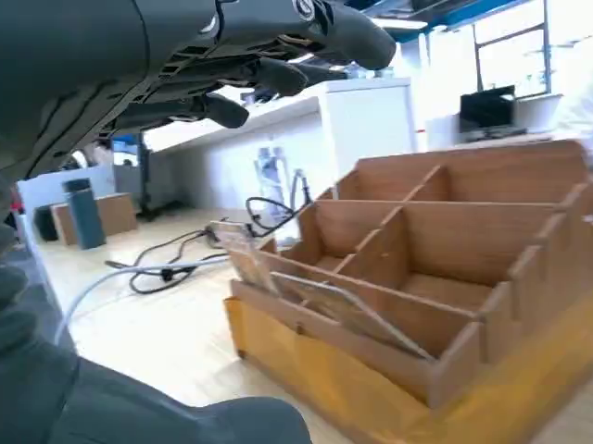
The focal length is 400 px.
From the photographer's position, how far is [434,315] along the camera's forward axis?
0.570ft

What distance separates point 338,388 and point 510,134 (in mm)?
2476

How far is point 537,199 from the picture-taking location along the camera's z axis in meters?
0.240

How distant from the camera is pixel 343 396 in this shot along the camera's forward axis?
205 mm

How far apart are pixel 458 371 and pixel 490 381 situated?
0.026 metres

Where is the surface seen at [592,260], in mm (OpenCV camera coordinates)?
(157, 20, 208)

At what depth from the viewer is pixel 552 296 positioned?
18.7 cm

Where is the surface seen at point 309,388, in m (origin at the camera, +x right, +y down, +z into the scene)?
(0.008, 0.099, 0.236)

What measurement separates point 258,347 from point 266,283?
0.208 feet

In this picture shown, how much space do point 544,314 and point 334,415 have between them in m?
0.121

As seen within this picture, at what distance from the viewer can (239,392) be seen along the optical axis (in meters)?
0.275

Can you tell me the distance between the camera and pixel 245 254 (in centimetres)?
25.8

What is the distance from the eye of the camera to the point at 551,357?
0.195m

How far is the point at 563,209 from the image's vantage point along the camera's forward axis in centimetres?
18.8

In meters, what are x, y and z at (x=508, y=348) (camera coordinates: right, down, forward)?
(0.092, 0.055, 0.171)

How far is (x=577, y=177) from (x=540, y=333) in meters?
0.095

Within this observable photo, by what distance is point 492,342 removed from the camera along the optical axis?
16.3 centimetres
